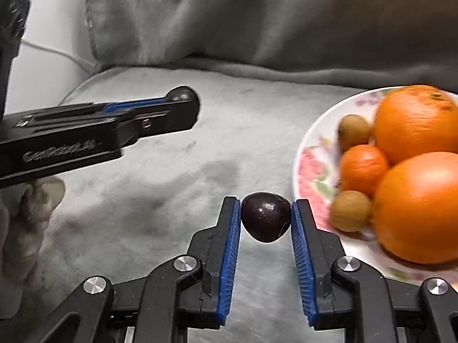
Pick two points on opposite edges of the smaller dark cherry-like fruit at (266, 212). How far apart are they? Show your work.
Real size ≈ 2.2 cm
Opposite edges: (266, 192), (266, 242)
Size in the image = 242 − 192 = 50 px
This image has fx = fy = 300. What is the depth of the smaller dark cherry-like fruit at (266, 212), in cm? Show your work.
Distance from the camera = focal length × real size / size in the image = 300 × 2.2 / 50 = 13.2 cm
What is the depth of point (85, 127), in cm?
11.0
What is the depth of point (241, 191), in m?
0.230
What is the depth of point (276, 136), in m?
0.270
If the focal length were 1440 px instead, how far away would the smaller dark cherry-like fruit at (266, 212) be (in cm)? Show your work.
Distance from the camera = focal length × real size / size in the image = 1440 × 2.2 / 50 = 63.4 cm
